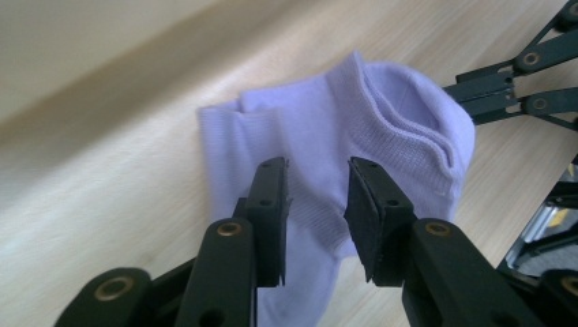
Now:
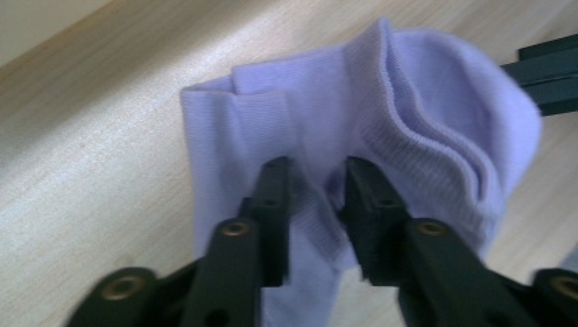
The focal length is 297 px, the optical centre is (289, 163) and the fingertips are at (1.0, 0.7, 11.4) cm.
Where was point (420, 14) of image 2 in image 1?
[382, 51]
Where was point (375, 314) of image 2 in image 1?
[362, 301]
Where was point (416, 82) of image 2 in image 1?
[386, 98]
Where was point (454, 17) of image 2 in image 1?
[408, 53]
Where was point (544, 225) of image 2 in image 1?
[492, 220]
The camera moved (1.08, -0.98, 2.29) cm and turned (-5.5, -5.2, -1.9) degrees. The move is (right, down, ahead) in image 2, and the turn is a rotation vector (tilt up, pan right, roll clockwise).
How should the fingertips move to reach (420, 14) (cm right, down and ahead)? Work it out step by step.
Same point in image 1: (382, 51)
Lens distortion: small
Without the rotation = (382, 51) rotated by (5.5, 5.2, 1.9) degrees = (422, 16)
Parallax in x = 422 - 420 = 2 px, too small to triangulate
Depth ≈ 12.7 cm
Right of the camera ≈ 5.7 cm
Down from the camera ≈ -6.5 cm
Offset = (right, down, depth) - fingertips = (5.7, -6.5, 12.7) - (1.0, 0.7, 11.4) = (4.7, -7.2, 1.3) cm
Between the fingers? no
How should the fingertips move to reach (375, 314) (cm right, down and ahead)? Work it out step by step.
Same point in image 1: (362, 301)
Lens distortion: small
Without the rotation = (362, 301) rotated by (5.5, 5.2, 1.9) degrees = (384, 273)
Parallax in y = 273 - 314 = -41 px
Pixels from centre = 273 - 163 = 110 px
Depth = (focal length * move down - pixels from centre * move ahead) / parallax = (297 * (-0.98) - 110 * 2.29) / (-41) = (-291.06 - 251.9) / (-41) = -542.96 / (-41) = 13.2 cm
Right of the camera = (x - centre x) * depth / focal length = (375 - 289) * 13.2 / 297 = 3.8 cm
Down from the camera = (y - centre y) * depth / focal length = (314 - 163) * 13.2 / 297 = 6.7 cm
Offset = (right, down, depth) - fingertips = (3.8, 6.7, 13.2) - (1.0, 0.7, 11.4) = (2.8, 6.0, 1.8) cm
Between the fingers? no
